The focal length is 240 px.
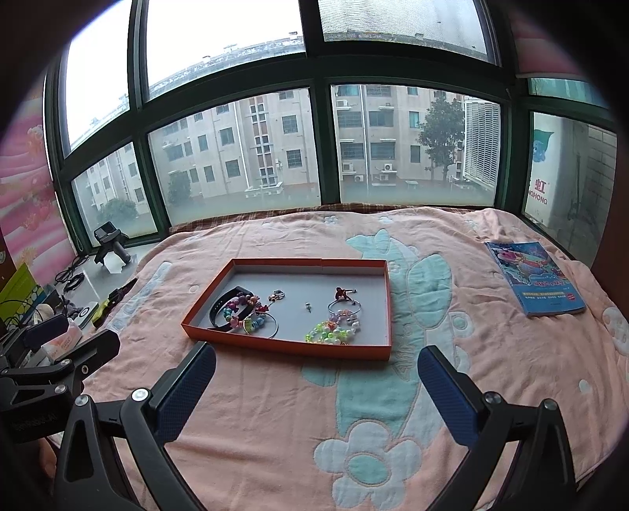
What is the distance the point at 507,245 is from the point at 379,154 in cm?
42.8

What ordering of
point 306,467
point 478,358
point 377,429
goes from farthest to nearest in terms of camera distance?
point 478,358
point 377,429
point 306,467

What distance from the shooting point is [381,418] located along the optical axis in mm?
214

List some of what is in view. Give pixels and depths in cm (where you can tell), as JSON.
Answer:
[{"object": "beaded bracelet", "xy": [332, 332]}, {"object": "orange tray", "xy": [275, 343], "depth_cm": 28.8}]

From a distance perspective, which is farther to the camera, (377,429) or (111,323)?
(111,323)

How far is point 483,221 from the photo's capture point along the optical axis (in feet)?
1.829

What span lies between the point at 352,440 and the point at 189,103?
836 mm

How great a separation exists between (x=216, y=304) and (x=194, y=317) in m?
0.044

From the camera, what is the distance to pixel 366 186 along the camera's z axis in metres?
0.680

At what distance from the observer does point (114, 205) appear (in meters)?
0.727

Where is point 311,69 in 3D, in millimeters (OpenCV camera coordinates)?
(-10, -524, 463)

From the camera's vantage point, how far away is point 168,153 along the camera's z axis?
2.063 ft

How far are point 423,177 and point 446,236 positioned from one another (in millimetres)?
246

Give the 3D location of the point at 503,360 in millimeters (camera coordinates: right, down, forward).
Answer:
(245, 115, 229)

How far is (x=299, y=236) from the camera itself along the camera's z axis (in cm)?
58.8

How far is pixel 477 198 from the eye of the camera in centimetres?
66.6

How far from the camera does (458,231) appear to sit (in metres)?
0.521

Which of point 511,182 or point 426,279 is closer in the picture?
point 426,279
